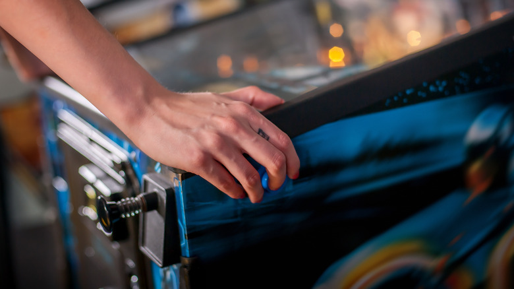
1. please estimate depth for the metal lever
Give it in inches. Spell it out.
twenty-four inches
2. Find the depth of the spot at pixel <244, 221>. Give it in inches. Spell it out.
twenty-three inches
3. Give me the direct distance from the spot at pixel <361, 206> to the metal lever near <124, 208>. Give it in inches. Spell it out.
nine inches
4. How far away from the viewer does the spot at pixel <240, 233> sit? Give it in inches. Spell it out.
twenty-four inches
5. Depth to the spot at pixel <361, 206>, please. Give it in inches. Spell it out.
twenty-five inches
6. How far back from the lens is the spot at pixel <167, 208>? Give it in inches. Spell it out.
twenty-three inches
